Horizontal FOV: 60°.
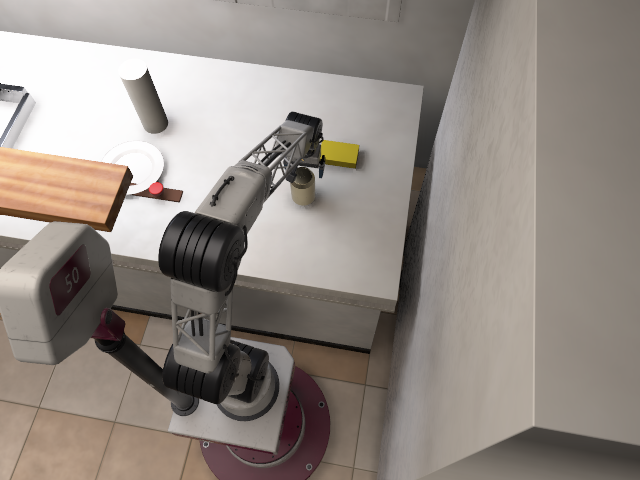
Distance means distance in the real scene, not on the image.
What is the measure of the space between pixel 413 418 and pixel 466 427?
25.28 inches

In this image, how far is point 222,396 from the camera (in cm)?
123.8

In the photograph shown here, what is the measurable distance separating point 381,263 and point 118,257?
84.0 cm

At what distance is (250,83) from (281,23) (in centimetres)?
38.3

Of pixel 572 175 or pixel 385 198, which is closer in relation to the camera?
pixel 572 175

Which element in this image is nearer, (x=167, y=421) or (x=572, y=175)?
(x=572, y=175)

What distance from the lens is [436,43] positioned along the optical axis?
2.234 metres

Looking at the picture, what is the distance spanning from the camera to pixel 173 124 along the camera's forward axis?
1993 millimetres

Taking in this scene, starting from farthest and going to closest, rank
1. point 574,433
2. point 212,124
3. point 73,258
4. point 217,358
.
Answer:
1. point 212,124
2. point 217,358
3. point 73,258
4. point 574,433

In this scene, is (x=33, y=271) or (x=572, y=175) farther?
(x=33, y=271)

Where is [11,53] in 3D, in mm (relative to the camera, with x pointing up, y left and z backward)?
(723, 1196, -2156)

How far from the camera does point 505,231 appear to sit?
2.499ft

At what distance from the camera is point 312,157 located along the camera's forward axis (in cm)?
162.2

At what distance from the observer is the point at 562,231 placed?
627 millimetres

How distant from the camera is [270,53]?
2446 millimetres

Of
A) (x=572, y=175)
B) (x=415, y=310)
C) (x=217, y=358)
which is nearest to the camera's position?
(x=572, y=175)

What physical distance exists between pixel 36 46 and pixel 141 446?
168.5cm

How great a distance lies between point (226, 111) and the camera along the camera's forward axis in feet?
6.618

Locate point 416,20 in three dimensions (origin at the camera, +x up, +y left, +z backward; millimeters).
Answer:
(850, -373, -2152)

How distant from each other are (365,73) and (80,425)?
1.977m

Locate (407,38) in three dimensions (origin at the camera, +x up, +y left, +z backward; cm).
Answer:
(81.1, -35.2, -223.8)

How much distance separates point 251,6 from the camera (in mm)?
2235

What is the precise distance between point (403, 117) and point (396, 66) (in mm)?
490
